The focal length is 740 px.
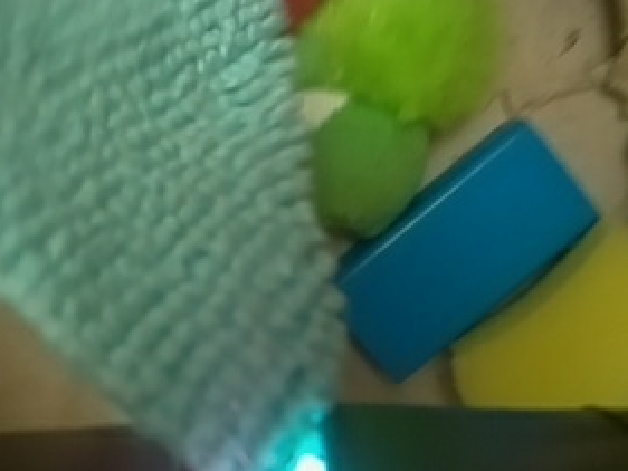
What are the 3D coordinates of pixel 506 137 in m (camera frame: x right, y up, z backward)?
(0.040, 0.021, -0.158)

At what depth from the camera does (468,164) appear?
6.26 inches

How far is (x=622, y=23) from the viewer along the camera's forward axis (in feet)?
0.545

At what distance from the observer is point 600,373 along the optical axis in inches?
5.93

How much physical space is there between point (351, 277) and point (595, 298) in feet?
0.158

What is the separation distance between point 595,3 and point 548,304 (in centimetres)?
6.9

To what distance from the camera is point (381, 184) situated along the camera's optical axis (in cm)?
14.4

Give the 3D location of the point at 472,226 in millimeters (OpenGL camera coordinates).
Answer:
(33, 2, -159)

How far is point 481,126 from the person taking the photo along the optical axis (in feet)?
0.549

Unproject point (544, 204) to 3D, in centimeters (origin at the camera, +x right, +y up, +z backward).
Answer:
(4.8, 0.7, -15.9)

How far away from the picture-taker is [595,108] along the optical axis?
6.72 inches

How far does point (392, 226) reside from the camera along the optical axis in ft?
0.522

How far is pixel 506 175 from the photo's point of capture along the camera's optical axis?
0.158 m

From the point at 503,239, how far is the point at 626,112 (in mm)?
43

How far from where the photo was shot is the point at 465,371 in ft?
0.522

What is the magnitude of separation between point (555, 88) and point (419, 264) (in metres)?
0.051
